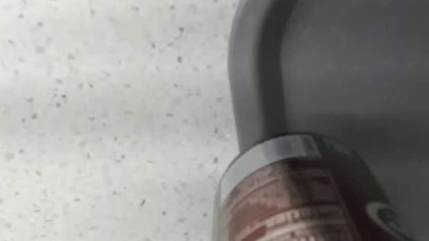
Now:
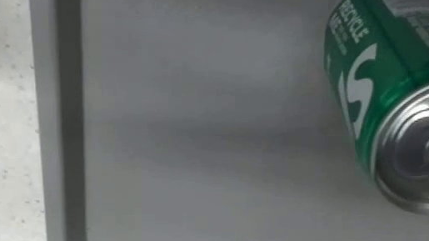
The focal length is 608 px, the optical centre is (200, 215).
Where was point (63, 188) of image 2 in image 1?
out of view
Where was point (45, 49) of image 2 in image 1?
hidden
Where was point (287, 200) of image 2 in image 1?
out of view
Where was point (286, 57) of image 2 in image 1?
out of view
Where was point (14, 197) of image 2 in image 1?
out of view
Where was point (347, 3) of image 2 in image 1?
out of view
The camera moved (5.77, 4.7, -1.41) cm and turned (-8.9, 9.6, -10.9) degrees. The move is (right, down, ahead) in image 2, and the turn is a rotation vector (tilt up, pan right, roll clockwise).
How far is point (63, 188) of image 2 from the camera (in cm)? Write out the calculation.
Match in image 1: out of view, so can't triangulate
Depth ≈ 33.2 cm
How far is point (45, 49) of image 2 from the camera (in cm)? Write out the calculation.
Match in image 1: hidden, so can't triangulate
Depth ≈ 28.1 cm
